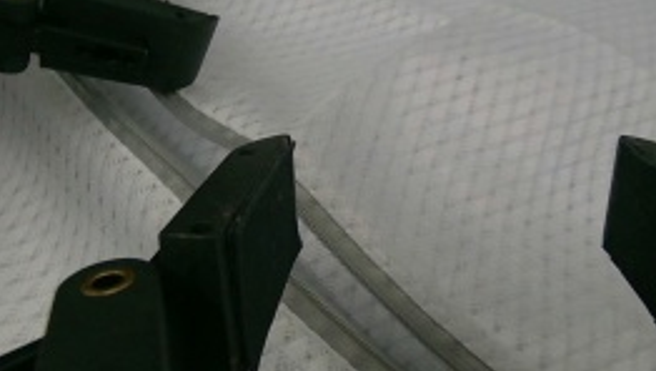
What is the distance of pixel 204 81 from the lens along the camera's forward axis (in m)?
0.188

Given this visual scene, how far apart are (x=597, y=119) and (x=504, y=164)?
0.040 m

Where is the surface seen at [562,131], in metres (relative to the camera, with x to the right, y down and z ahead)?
(0.073, -0.017, 0.162)

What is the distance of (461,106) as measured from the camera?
158 millimetres

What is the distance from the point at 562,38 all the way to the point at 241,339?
154 millimetres

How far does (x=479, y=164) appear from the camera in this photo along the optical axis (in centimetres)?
15.4

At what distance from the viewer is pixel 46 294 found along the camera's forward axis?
0.156 m

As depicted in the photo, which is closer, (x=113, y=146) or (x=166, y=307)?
(x=166, y=307)

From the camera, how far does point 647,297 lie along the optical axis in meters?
0.081

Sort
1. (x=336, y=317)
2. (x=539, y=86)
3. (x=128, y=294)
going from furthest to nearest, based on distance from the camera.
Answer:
(x=539, y=86), (x=336, y=317), (x=128, y=294)

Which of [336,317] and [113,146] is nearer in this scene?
[336,317]

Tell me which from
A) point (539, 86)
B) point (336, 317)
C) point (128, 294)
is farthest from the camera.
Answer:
point (539, 86)

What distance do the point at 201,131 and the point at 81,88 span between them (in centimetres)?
4.0

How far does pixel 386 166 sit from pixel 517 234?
4.2 centimetres

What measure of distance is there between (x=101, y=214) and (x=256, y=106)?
2.17 inches

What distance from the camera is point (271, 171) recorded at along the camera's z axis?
8.5 centimetres

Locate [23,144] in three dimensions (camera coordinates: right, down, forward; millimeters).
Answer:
(-92, -13, 181)

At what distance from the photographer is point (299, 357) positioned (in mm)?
142

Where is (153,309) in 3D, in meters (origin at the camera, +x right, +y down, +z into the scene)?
(-0.018, 0.013, 0.062)

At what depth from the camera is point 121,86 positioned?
0.181 m

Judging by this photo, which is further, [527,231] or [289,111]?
[289,111]

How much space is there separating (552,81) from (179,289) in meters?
0.139

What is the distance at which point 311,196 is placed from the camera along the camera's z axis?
0.153 meters
